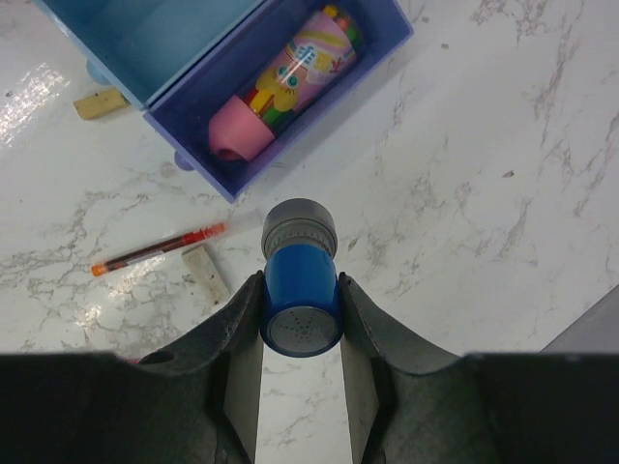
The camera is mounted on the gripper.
Question: Q: distance between the point at x=510, y=333 and the point at x=228, y=389 (mm)?
Answer: 453

Question: distance camera the point at x=228, y=389
I need it in mm.
Answer: 71

Question: Camera distance of the point at x=175, y=329 (mm)?
Answer: 342

Question: Need depth of the point at x=510, y=333 from the camera. I need it in mm.
Answer: 438

